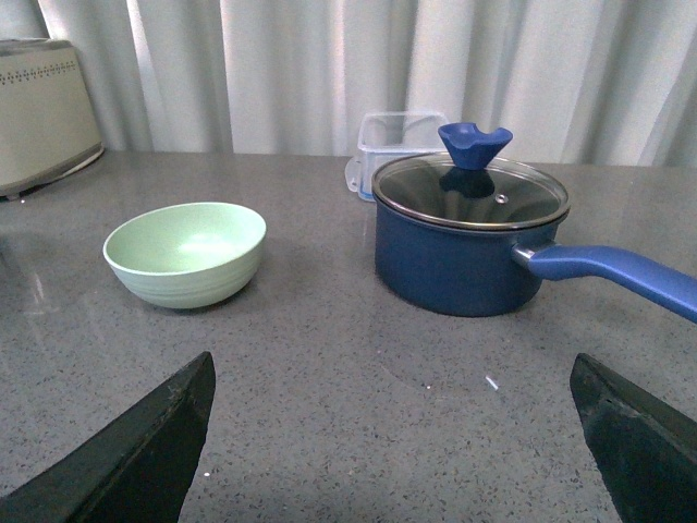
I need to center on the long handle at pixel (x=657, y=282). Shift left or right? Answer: right
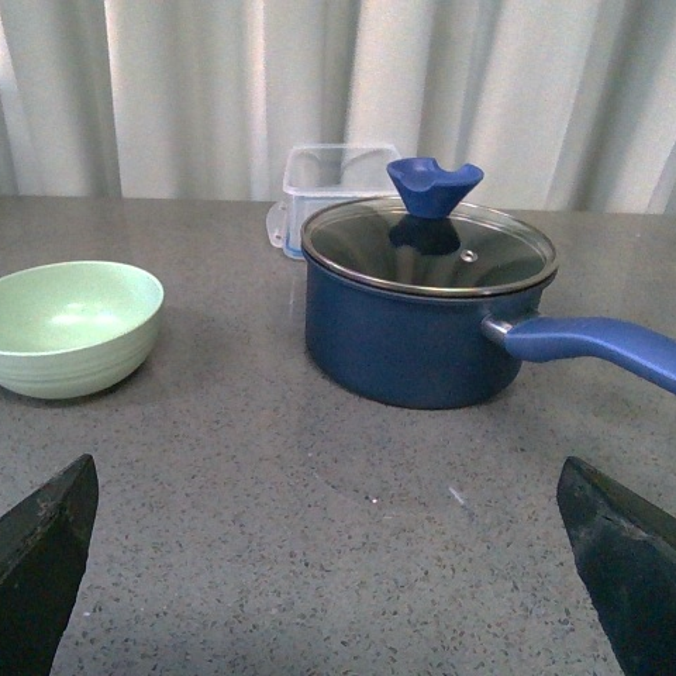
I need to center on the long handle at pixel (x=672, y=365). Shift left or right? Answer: right
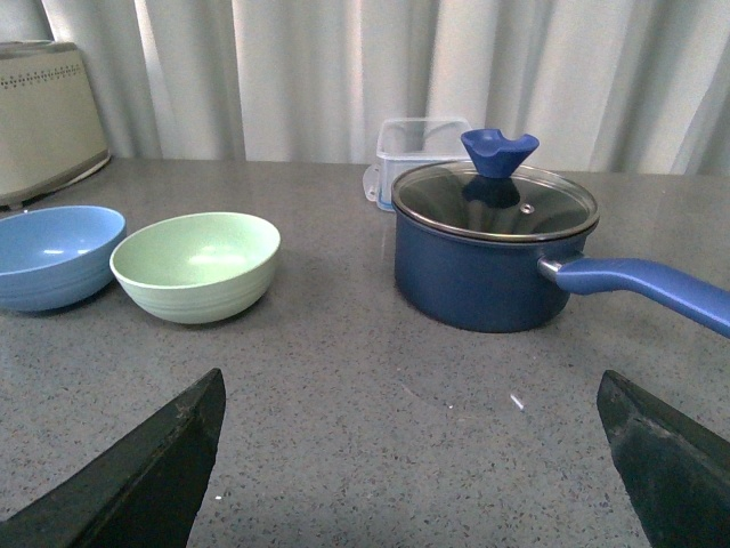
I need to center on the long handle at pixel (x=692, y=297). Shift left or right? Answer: right
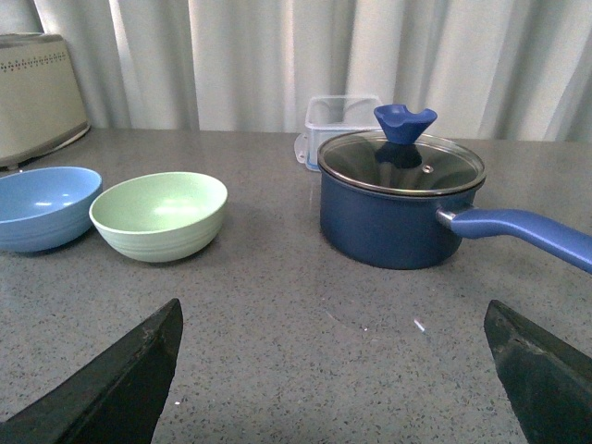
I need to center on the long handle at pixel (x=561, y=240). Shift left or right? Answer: right
